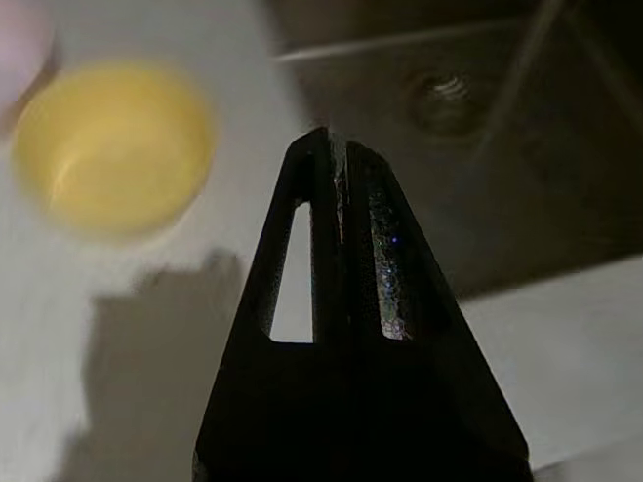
- width across the yellow bowl at pixel <113, 129> (millimetres): 128
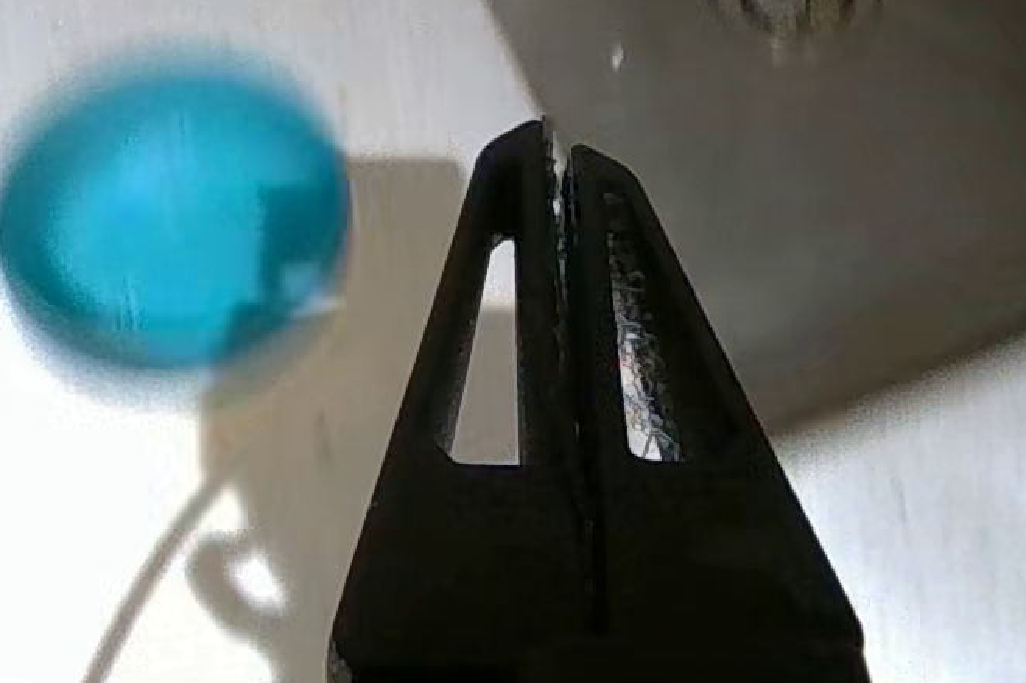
- width across the light blue bowl at pixel <173, 195> (millimetres): 122
